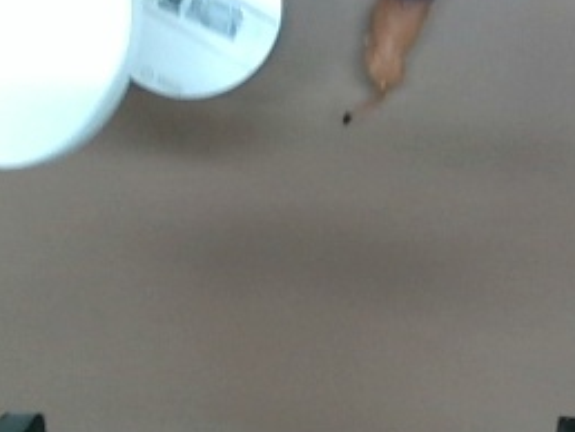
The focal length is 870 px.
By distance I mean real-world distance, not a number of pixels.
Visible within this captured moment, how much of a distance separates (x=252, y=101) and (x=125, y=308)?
172 mm

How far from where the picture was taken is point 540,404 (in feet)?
2.07

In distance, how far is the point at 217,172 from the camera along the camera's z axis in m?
0.59

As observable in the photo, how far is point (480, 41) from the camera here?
552 mm

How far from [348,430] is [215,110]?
0.25 metres

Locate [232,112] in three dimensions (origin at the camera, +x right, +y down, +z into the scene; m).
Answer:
(-0.035, -0.070, 0.577)

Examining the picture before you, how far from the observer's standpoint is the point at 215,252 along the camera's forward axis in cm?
60.8

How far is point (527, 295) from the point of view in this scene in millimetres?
605

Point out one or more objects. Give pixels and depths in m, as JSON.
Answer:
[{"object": "lion statue", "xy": [397, 18], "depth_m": 0.514}]

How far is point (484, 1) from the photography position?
54.4cm

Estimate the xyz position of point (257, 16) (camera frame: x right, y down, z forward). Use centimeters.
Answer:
(-1.8, -12.4, 53.0)

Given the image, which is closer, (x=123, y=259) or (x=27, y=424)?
(x=27, y=424)

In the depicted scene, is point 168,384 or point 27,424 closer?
point 27,424

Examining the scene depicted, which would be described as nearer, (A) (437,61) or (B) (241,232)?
(A) (437,61)

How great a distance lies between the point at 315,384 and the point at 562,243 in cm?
20.1

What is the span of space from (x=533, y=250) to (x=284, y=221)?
17.4 centimetres

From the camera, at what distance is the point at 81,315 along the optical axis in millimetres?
627

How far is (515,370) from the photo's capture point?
2.044 ft
